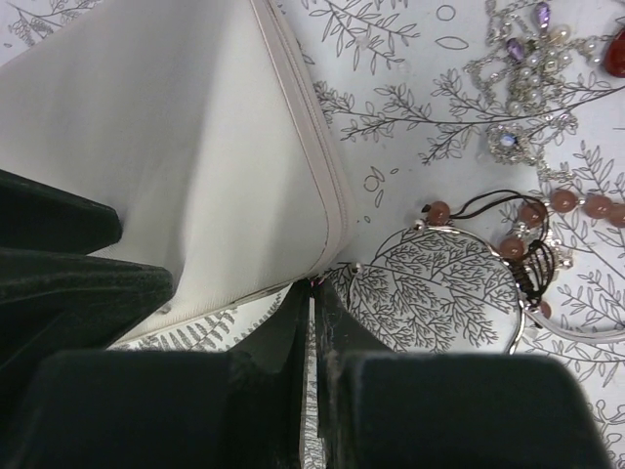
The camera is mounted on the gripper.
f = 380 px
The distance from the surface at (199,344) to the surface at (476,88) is 155 millimetres.
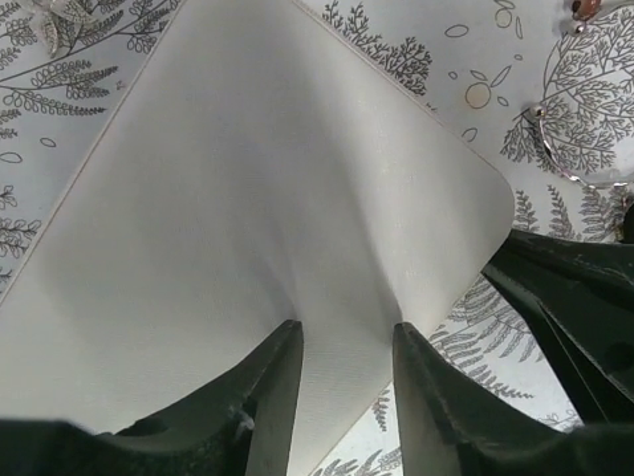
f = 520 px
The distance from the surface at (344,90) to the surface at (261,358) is 71 millimetres.
